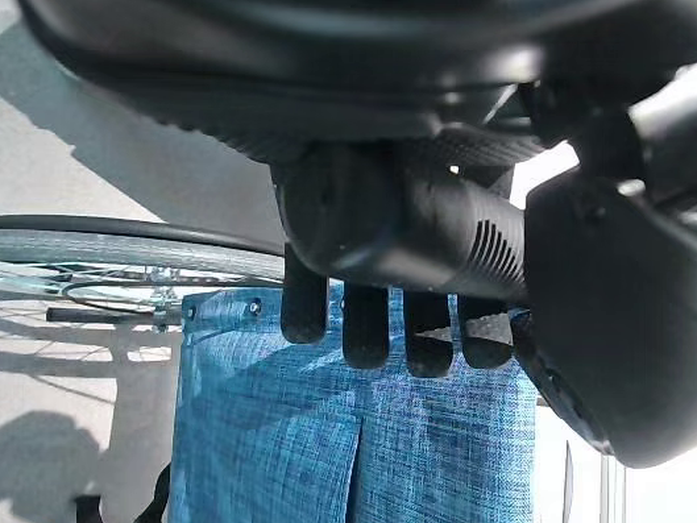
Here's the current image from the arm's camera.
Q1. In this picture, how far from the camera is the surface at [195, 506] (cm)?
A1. Approximately 32.6 cm

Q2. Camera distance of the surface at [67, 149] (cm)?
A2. Approximately 71.0 cm

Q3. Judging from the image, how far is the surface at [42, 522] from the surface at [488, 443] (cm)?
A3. Approximately 74.9 cm

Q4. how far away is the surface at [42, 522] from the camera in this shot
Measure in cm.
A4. Approximately 60.9 cm

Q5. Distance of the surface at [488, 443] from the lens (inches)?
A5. Approximately 6.6 in

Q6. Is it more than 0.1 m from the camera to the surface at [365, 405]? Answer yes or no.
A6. Yes

